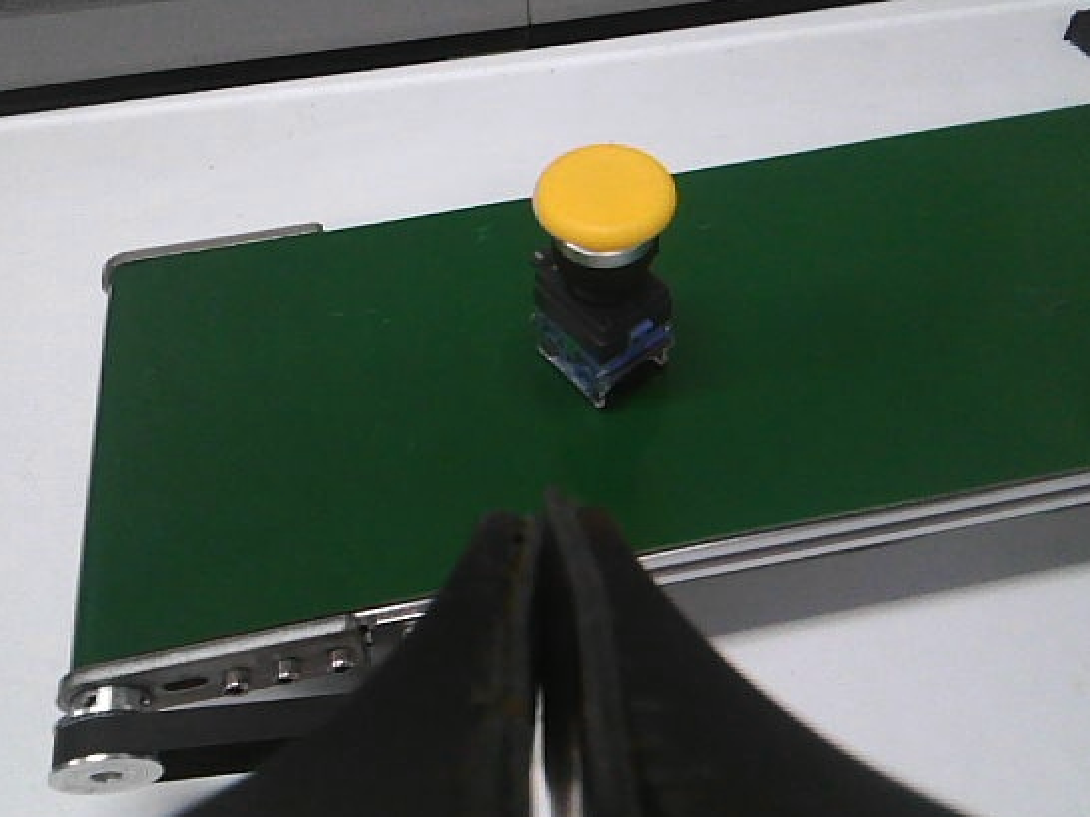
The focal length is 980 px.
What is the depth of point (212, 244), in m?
0.356
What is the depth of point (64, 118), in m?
0.510
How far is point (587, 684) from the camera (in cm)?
7.8
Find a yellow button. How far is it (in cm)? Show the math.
Pixel: (603, 196)
Edge pixels: (534, 197), (675, 197)
Apparent size = 675 − 534 = 141 px
Actual size ≈ 3.6 cm
Depth = focal length × actual size / apparent size = 980 × 3.6 / 141 = 25.0 cm
